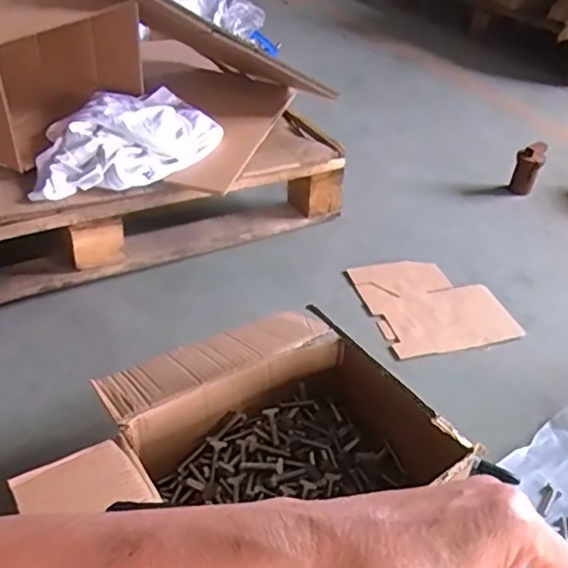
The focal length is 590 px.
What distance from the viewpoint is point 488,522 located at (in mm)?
220

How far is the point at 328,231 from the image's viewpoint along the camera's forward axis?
1.33 meters

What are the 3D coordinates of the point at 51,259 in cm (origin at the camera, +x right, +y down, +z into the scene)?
(-45.0, -4.8, 115.2)

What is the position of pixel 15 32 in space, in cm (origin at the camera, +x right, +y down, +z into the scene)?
(-45.9, -42.9, 101.6)

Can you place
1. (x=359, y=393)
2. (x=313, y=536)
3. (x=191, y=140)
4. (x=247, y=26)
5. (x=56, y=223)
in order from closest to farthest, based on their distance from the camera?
(x=313, y=536) < (x=359, y=393) < (x=56, y=223) < (x=191, y=140) < (x=247, y=26)

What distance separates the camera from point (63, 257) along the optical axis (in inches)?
45.58

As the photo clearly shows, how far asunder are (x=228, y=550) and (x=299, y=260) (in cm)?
102.2

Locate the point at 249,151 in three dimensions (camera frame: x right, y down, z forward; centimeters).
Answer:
(-7.0, -26.9, 120.1)

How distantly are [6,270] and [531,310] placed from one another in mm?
1000

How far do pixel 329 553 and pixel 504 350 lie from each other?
0.92m

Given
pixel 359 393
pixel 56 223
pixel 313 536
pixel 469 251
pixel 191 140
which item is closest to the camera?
pixel 313 536

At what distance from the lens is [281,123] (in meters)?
1.37

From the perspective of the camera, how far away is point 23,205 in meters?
1.00

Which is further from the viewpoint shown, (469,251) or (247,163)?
(469,251)

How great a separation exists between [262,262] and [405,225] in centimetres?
38.6

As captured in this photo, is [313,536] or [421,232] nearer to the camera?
[313,536]

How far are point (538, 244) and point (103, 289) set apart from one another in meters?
0.94

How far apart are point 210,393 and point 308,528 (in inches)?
21.14

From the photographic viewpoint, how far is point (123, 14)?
113.1cm

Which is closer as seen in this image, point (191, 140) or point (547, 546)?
point (547, 546)

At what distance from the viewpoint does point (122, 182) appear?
103.7 cm

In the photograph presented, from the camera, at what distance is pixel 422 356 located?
1.03m

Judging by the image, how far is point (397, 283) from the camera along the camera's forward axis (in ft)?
3.96
